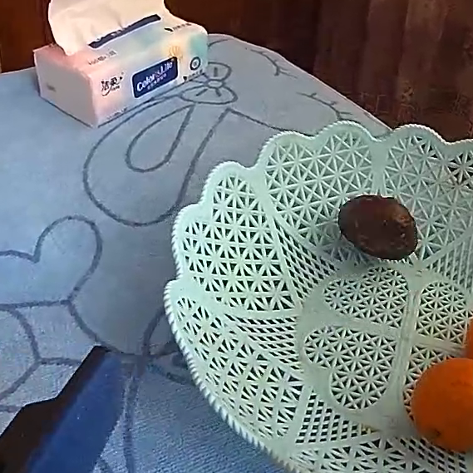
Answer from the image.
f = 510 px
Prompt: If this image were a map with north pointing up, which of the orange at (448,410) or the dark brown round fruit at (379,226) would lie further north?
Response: The dark brown round fruit

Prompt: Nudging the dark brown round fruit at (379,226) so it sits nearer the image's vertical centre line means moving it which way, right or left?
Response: Left

